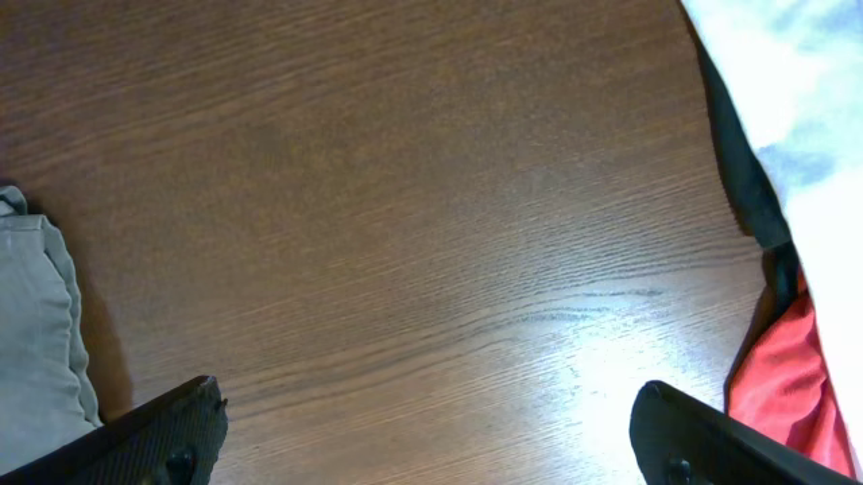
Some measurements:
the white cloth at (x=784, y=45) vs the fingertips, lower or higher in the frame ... higher
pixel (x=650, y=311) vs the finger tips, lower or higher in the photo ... higher
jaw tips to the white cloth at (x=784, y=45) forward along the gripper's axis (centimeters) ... 17.4
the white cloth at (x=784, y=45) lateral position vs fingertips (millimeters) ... right by 182
